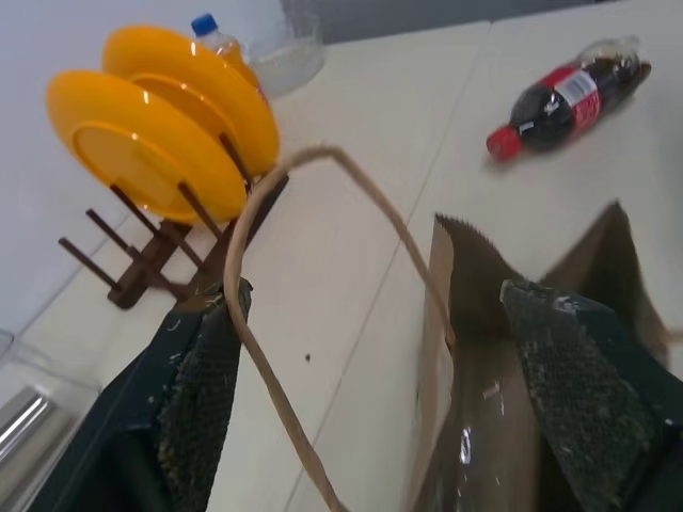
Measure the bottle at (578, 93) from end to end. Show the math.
Physical span ≈ 15.7 cm
Edge pixels: (492, 154), (636, 53)
Span in pixels = √((636 − 492)² + (154 − 53)²) = 176 px
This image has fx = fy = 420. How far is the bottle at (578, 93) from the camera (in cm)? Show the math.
Distance = focal length × physical span ÷ span in pixels = 420 × 15.7 ÷ 176 = 37.5 cm
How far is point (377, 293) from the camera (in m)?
0.338
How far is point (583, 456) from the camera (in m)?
0.072
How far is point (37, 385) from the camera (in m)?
0.388
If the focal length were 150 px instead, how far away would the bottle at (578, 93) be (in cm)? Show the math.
Distance = focal length × physical span ÷ span in pixels = 150 × 15.7 ÷ 176 = 13.4 cm
